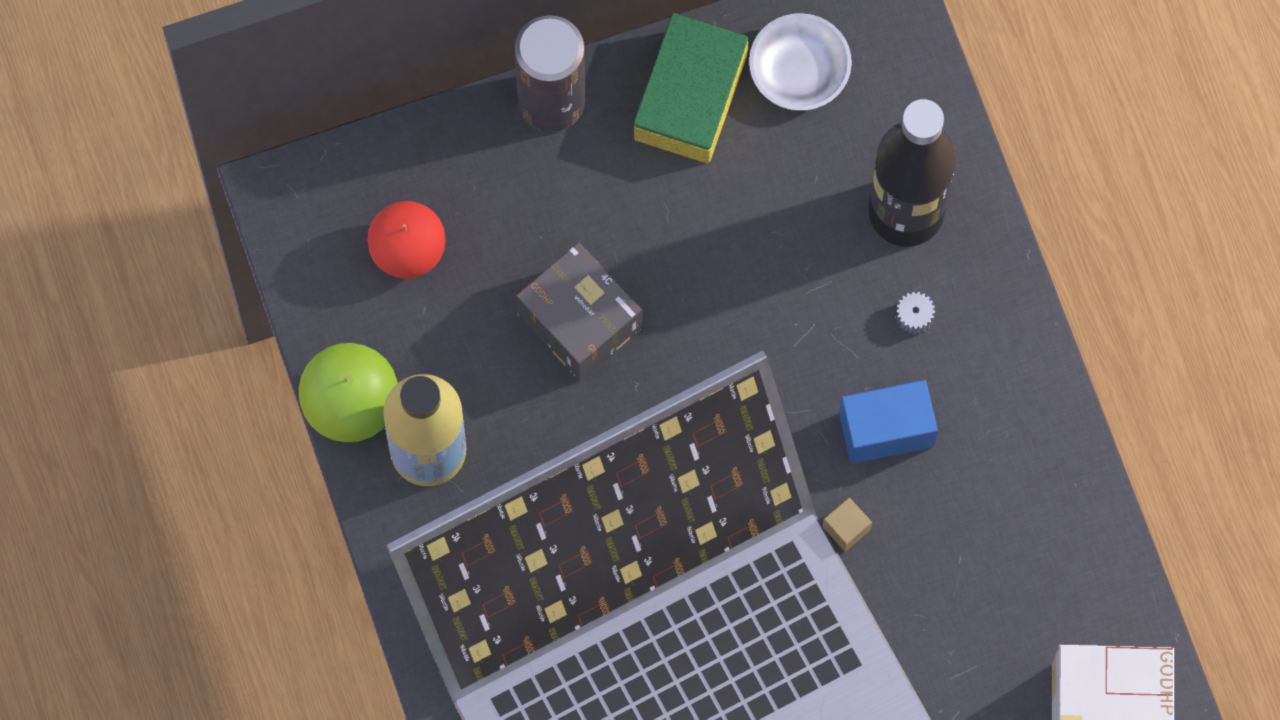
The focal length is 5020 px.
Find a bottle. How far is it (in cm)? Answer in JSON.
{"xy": [425, 430], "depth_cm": 376.4}
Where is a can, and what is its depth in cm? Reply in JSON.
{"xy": [550, 73], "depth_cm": 383.8}
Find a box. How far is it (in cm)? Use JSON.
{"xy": [888, 421], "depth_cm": 385.2}
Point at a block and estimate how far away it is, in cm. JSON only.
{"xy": [847, 524], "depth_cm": 385.5}
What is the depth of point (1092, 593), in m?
3.868
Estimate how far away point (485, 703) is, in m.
3.831
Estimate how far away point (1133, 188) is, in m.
4.596
